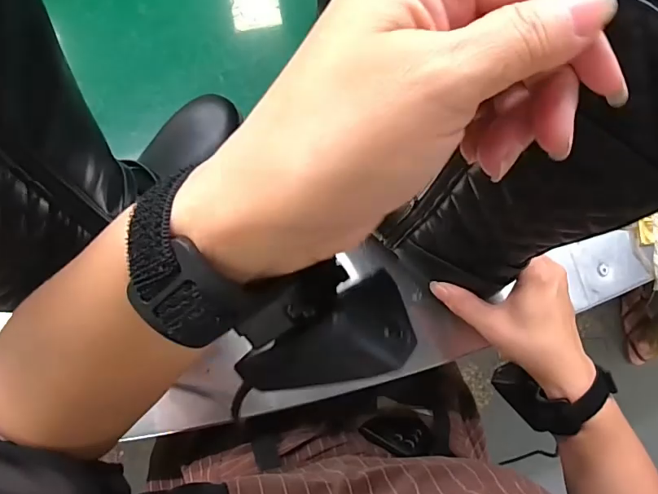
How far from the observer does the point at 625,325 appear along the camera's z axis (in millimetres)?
1176

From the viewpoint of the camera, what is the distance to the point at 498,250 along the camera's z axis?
30.9 centimetres

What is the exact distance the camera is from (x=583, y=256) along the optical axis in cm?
46.3

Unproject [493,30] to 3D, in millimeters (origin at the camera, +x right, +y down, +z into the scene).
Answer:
(39, -52, 107)

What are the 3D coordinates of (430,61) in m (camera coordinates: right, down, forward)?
(0.022, -0.041, 0.104)

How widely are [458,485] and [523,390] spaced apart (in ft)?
0.53

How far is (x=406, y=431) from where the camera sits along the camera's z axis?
465mm

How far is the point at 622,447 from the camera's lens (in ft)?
1.04

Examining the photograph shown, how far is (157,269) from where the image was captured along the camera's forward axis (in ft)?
0.44

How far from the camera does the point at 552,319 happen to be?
1.097 feet

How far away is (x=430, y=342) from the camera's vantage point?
0.45 m

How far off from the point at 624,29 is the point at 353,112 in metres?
0.10

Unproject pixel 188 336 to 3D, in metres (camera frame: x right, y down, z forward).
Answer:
(-0.044, 0.028, 0.149)

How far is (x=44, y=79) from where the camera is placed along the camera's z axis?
8.15 inches
